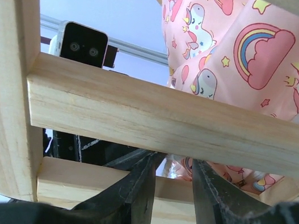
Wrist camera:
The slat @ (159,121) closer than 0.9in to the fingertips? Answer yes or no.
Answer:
no
